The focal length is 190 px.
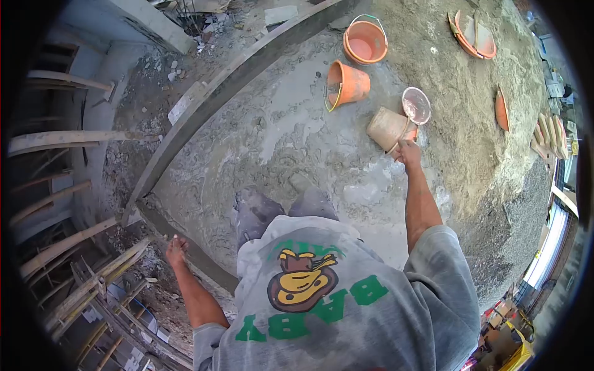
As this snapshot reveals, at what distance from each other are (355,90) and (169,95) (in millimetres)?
1265

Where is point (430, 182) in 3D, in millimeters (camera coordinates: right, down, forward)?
(977, -19, 1185)

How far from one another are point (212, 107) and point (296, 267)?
99.3 cm

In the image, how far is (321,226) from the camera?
49.0 cm

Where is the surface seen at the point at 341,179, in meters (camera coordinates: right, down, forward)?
(0.269, -0.036, 1.191)

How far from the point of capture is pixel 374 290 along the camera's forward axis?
7.61 inches

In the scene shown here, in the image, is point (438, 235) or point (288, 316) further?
point (438, 235)

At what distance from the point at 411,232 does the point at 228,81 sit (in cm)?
100.0

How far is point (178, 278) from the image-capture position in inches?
14.62

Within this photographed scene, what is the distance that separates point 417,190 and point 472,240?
172.7 centimetres

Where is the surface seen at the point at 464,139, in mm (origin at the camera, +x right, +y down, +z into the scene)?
(1250, -347, 1007)

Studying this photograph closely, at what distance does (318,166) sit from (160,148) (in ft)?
3.162

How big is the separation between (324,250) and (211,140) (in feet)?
3.318

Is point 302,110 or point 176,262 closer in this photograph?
point 176,262

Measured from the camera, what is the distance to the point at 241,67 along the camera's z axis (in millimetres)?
804

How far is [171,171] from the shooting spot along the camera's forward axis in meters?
1.010

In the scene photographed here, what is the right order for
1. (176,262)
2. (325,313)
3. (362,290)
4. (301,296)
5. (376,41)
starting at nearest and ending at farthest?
1. (325,313)
2. (362,290)
3. (301,296)
4. (176,262)
5. (376,41)

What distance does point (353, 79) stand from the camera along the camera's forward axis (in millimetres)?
870

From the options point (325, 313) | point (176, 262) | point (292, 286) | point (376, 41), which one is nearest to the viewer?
point (325, 313)

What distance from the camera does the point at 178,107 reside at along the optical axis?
900 millimetres

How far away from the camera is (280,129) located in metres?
1.120

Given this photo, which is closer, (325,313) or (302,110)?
(325,313)

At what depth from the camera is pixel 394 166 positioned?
1153mm
